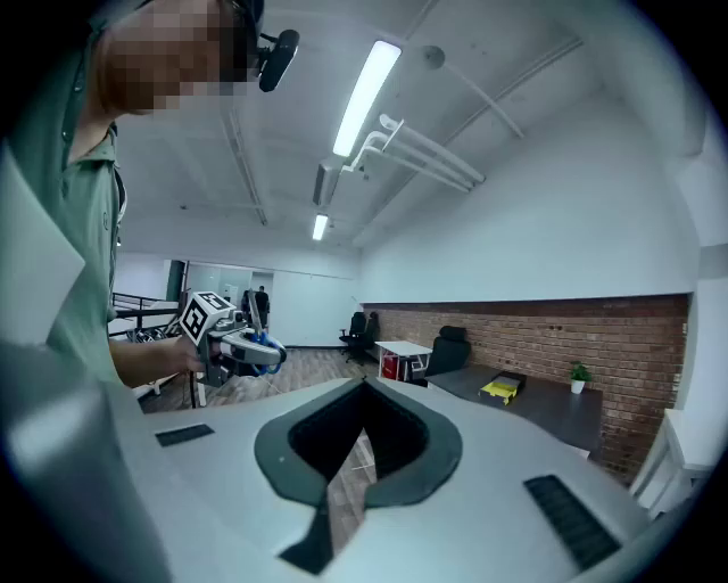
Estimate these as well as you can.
Q1. So how far away from us is pixel (520, 345) in this picture? Tell me briefly.
A1. 1.18 m.

Q2. Would pixel (322, 245) be more than 11 m from the camera in this shot?
A2. No

Q3. Am I right that pixel (320, 255) is closer to the camera than pixel (482, 216), or not?
A3. No

Q4. How far off is pixel (520, 345) from pixel (314, 274)? Tell me briefly.
A4. Around 4.40 m, point to point.

Q5. Find the depth of pixel (278, 289). Tell me briefly.
A5. Close to 4.19 m.

Q6. Give the depth of pixel (314, 274) relative to the camera. Answer in a sentence.
A6. It's about 4.48 m away.

